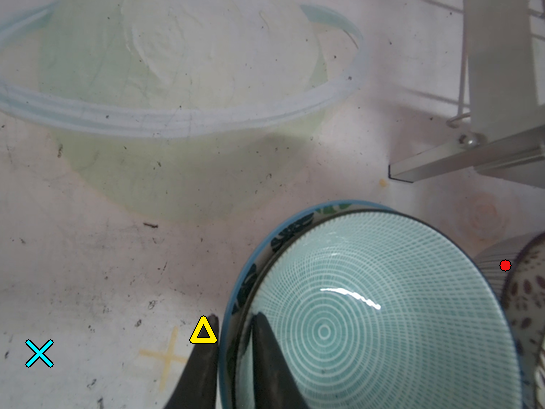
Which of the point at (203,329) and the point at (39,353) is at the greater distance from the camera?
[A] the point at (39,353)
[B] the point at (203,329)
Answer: A
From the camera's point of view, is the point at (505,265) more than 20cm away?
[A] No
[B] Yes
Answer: A
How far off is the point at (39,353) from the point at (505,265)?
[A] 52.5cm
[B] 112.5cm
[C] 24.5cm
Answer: C
